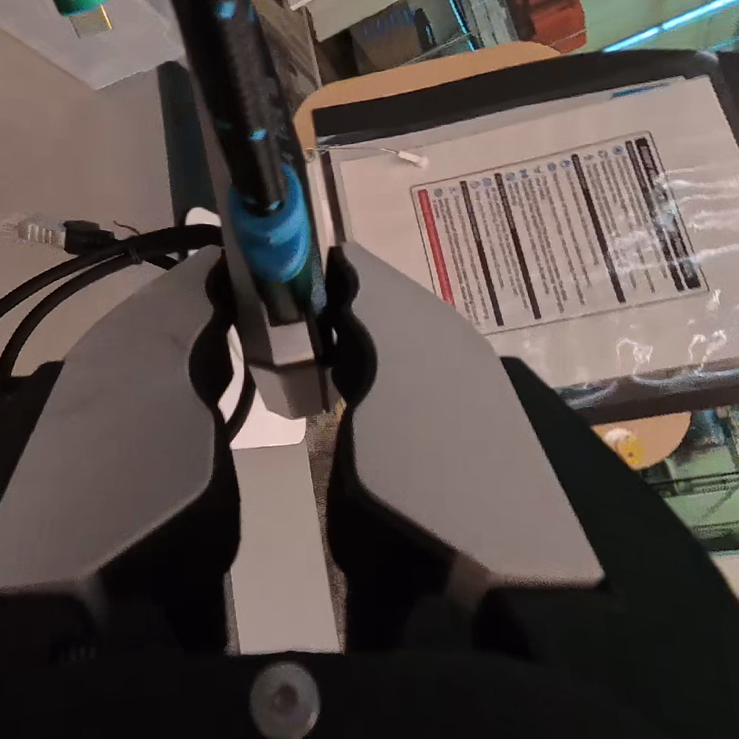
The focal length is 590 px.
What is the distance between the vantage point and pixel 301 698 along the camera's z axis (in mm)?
56

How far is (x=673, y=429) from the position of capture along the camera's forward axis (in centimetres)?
43.3

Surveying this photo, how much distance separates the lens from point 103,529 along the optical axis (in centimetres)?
6.8

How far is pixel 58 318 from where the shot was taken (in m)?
0.364

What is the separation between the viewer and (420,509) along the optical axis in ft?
0.246

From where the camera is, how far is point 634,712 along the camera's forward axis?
6.1cm

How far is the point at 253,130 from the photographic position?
0.068 m

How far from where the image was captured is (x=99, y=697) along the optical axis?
0.171 feet

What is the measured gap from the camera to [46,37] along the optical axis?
36.9cm
